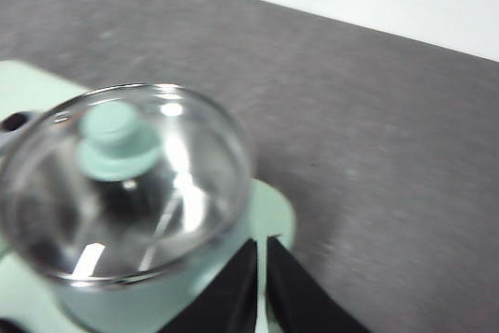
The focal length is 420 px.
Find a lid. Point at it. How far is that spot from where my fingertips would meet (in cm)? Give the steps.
Where the fingertips would meet: at (263, 252), depth ≈ 12.3 cm
Lid: at (128, 176), depth ≈ 24.2 cm
Ahead = object depth - fingertip depth = 24.2 - 12.3 = 11.9 cm
Right of the fingertips ≈ -7.6 cm
Down from the fingertips ≈ -1.5 cm
Distance = √(ahead² + right² + down²) = √(11.9² + (-7.6)² + (-1.5)²) = 14.2 cm
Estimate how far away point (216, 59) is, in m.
0.596
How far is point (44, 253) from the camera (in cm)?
26.5
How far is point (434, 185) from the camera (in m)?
0.443
